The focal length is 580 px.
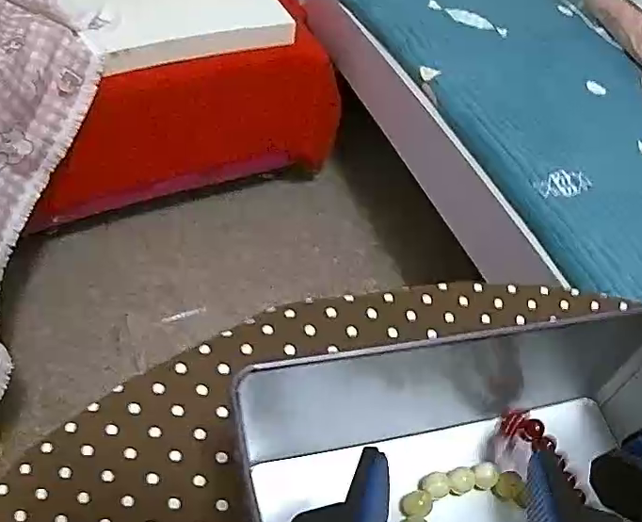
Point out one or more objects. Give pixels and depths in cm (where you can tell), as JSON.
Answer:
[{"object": "brown polka-dot tablecloth", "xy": [81, 467], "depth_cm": 18.2}, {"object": "red twisted cord", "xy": [523, 430]}, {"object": "open silver tin", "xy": [269, 373], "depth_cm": 13.9}, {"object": "red stool", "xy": [194, 109], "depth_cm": 105.1}]

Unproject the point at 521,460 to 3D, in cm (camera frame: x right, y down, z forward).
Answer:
(6.8, 7.0, 18.5)

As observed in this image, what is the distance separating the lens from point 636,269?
66.4cm

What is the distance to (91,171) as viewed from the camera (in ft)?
3.403

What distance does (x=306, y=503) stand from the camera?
0.177 m

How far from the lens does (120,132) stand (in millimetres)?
1009

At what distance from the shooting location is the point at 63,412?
3.030 feet

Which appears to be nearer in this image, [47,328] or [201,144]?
[47,328]

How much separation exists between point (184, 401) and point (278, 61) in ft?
3.107

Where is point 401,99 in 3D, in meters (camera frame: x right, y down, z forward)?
(0.129, -0.279, 0.964)

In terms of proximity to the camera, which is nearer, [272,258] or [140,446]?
[140,446]

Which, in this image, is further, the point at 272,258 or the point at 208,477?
the point at 272,258

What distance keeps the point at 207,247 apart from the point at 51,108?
43.7cm

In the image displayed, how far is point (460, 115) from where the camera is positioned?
85.0cm

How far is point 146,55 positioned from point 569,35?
856 millimetres

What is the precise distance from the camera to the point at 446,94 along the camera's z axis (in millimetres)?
880

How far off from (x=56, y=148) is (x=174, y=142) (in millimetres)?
241

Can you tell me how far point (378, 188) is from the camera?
134.1 cm
